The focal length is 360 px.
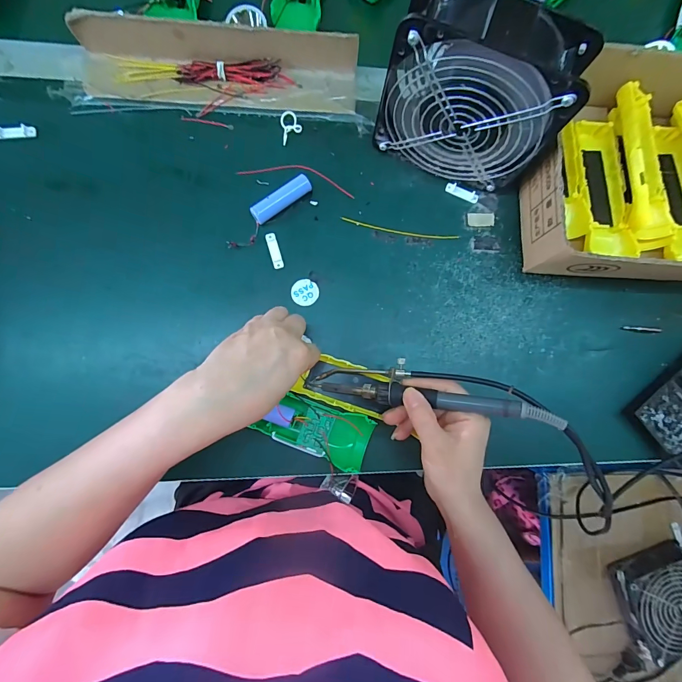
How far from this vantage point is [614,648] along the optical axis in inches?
20.75

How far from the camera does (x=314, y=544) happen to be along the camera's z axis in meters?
0.24

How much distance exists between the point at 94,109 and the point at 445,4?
1.162ft

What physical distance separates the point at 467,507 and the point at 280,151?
38.7 centimetres

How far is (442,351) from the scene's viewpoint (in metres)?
0.37

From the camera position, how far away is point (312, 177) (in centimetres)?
38.2

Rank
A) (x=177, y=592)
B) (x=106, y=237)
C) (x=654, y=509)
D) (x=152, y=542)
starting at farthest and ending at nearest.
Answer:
(x=654, y=509), (x=106, y=237), (x=152, y=542), (x=177, y=592)

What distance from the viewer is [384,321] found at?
37.2 centimetres

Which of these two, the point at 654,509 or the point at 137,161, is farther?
the point at 654,509

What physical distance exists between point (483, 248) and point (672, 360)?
0.780ft

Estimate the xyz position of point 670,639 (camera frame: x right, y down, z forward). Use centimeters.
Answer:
(46.4, 41.7, 49.7)

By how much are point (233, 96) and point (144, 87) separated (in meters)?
0.09

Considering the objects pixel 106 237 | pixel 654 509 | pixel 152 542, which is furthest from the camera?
pixel 654 509

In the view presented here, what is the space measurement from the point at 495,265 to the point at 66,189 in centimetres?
45.2

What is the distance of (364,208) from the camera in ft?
1.27

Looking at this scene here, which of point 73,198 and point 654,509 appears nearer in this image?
point 73,198

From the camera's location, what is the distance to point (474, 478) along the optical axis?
11.50 inches

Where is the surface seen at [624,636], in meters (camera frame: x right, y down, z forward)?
(0.426, 0.442, 0.533)

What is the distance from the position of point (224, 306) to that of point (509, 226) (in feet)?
1.05

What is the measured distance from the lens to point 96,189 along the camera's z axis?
1.239ft

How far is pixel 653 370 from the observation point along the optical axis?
15.00 inches

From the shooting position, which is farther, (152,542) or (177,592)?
(152,542)

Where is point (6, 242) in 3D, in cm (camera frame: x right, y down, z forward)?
(-32.5, -9.7, 36.7)
